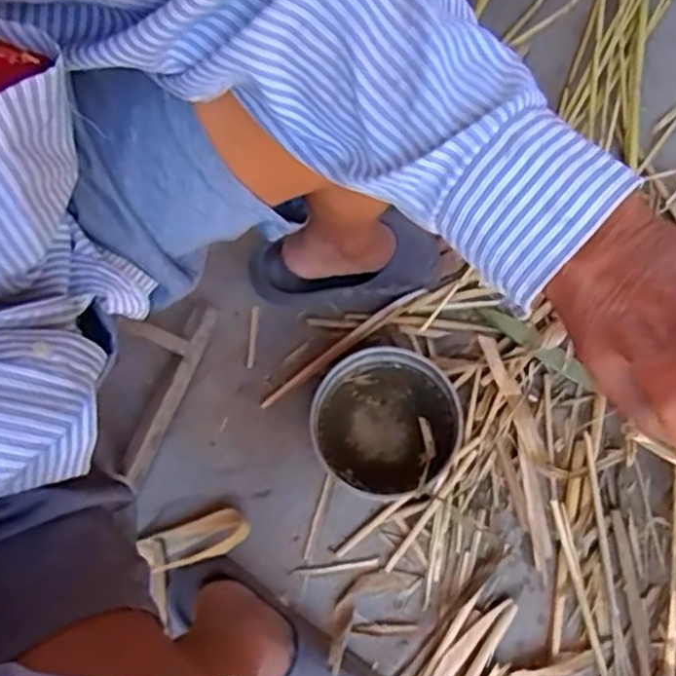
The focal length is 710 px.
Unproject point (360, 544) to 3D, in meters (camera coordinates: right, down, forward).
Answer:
(0.026, 0.230, 0.799)

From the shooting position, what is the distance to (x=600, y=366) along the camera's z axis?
28.0 centimetres

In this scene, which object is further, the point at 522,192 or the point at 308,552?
the point at 308,552

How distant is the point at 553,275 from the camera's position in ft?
0.93

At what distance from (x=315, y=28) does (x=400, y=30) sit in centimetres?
3.7

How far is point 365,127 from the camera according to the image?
316 millimetres

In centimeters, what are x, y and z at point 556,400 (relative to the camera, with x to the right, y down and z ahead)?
(26.0, 7.5, 82.5)

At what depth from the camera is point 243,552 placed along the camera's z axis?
2.636 ft

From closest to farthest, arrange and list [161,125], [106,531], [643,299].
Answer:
1. [643,299]
2. [161,125]
3. [106,531]

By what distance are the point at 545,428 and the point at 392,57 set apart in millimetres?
596

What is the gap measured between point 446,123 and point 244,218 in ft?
0.78

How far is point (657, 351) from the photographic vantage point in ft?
0.82

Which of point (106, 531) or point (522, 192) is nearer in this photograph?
point (522, 192)

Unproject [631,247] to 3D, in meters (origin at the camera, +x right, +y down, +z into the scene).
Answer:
(0.117, -0.036, 0.273)

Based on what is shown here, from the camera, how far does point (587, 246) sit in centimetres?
27.9

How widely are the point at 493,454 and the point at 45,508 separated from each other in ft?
1.65

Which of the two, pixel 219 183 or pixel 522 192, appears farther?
pixel 219 183

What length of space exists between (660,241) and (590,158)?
1.72 inches

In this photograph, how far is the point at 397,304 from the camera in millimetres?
858

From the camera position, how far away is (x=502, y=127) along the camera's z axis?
28.2cm

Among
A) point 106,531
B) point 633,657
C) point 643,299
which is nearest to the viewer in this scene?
point 643,299

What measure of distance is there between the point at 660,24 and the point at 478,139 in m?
0.93

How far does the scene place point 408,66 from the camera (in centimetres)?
29.8
